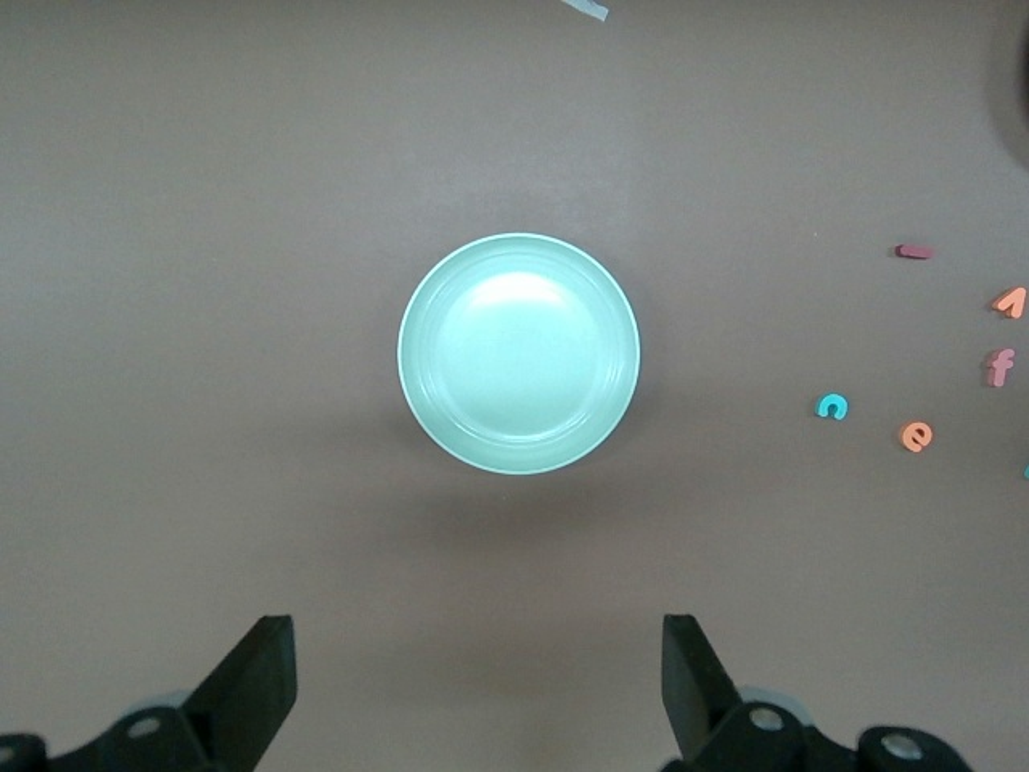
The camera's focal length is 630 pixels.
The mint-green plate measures 19.5 centimeters across.
